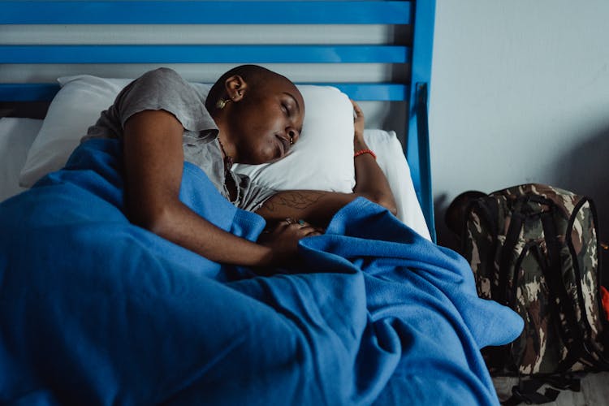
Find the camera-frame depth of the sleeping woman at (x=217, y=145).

1.93 meters

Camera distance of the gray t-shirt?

1.79 meters

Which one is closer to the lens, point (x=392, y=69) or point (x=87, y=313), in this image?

point (x=87, y=313)

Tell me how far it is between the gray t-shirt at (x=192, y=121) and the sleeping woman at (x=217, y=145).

0.16 meters

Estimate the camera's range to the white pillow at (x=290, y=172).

2.15 meters

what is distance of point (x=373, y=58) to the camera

2.45 meters

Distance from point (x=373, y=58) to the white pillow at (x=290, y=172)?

0.48 meters

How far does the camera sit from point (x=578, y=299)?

2.34 meters

